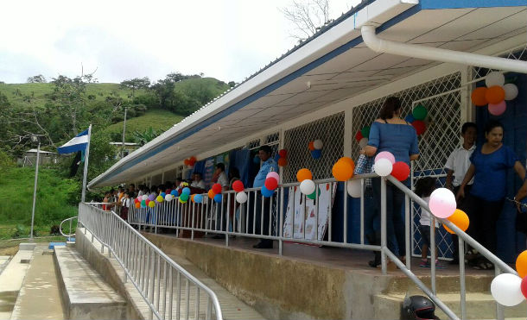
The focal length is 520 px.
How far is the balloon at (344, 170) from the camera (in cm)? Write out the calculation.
Opposite edges: (331, 170), (353, 170)
Actual size ~ 18.8 cm
Size in pixels = 353 - 331 = 22 px
Distance = focal length * actual size / size in pixels = 520 * 18.8 / 22 = 444.4 cm
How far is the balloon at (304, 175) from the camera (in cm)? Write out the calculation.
Opposite edges: (296, 175), (312, 175)
Actual size ~ 16.3 cm
Size in pixels = 312 - 296 = 16 px
Distance = focal length * actual size / size in pixels = 520 * 16.3 / 16 = 529.8 cm
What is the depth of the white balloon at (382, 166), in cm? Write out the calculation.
Opposite edges: (373, 167), (392, 167)
Actual size ~ 14.6 cm
Size in pixels = 392 - 373 = 19 px
Distance = focal length * actual size / size in pixels = 520 * 14.6 / 19 = 399.6 cm
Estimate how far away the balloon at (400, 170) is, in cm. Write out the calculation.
Opposite edges: (400, 161), (400, 181)
Actual size ~ 15.6 cm
Size in pixels = 181 - 161 = 20 px
Distance = focal length * actual size / size in pixels = 520 * 15.6 / 20 = 405.6 cm
